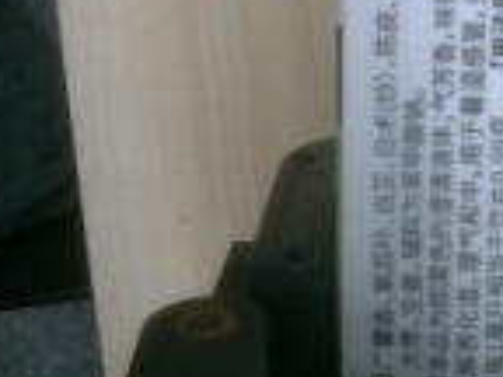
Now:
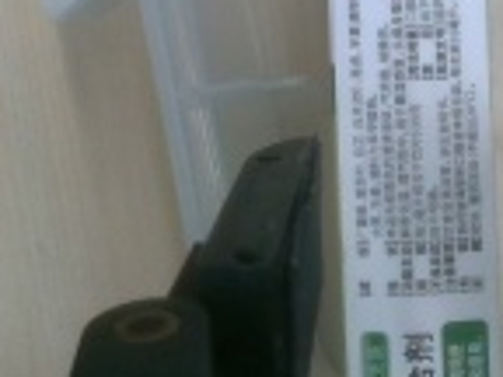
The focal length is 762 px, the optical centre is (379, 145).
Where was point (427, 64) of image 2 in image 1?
moved
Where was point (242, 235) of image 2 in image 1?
on the gripper
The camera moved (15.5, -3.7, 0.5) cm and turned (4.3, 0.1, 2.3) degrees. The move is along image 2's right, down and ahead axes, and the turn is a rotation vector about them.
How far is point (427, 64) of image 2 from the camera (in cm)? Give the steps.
In image 1: it moved, so can't triangulate
Depth ≈ 13.0 cm
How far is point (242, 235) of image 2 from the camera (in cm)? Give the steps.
In image 1: it moves with the camera, so can't triangulate
Depth ≈ 8.0 cm
